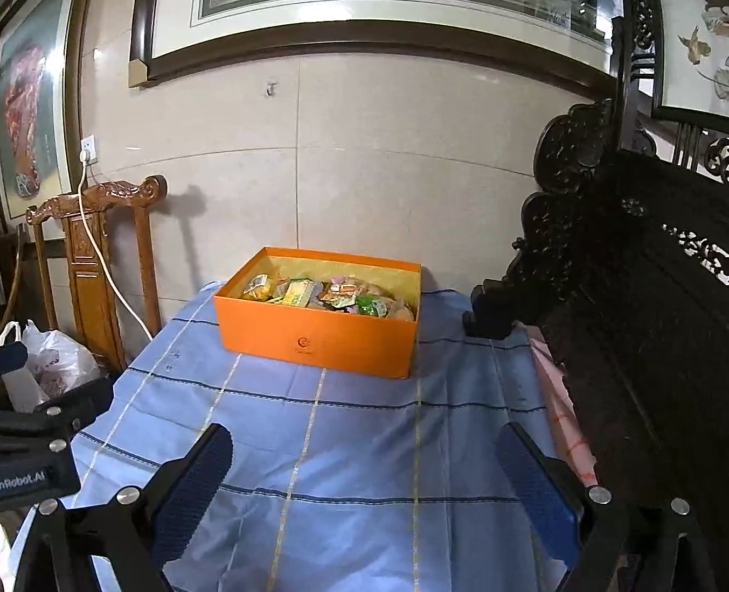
A string stretched from the spot at pixel (320,367) to the spot at pixel (465,444) would measure 27 cm.
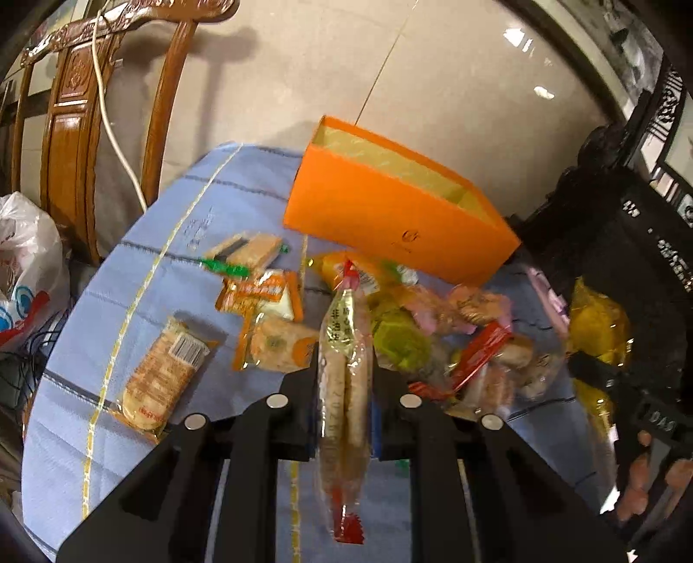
A string stretched from the spot at pixel (394,505) to the spot at pixel (425,145) would measure 57 cm.
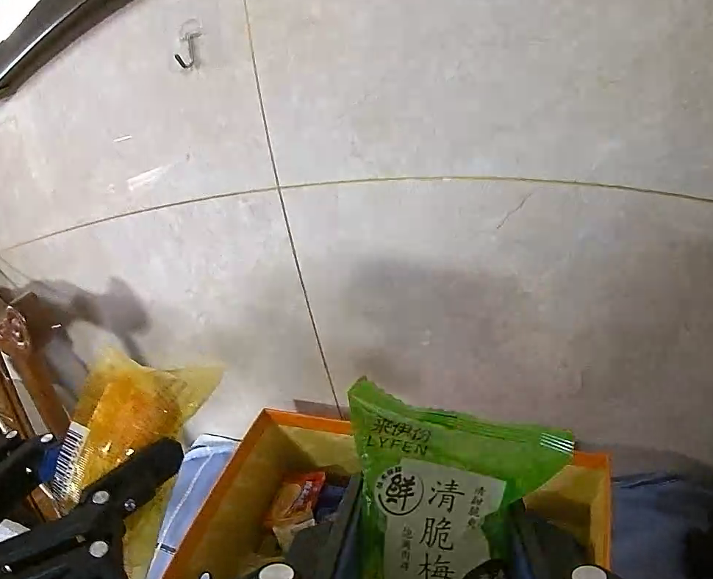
A string stretched from the spot at pixel (692,233) to the spot at pixel (704,532) would measure 28 cm.
